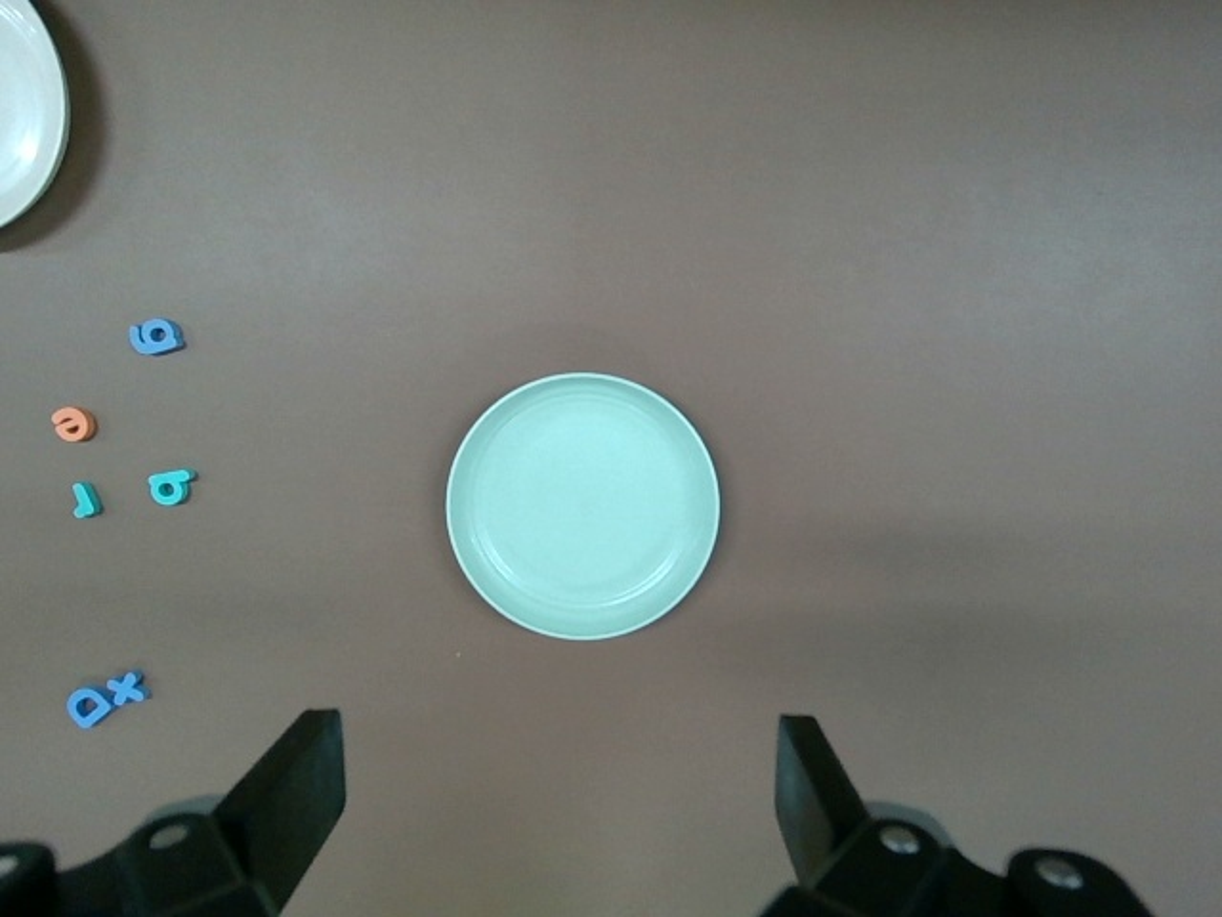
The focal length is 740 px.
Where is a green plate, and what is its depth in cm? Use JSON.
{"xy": [583, 505], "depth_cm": 55.8}
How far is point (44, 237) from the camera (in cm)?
53.5
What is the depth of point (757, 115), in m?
0.52
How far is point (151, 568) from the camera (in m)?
0.57
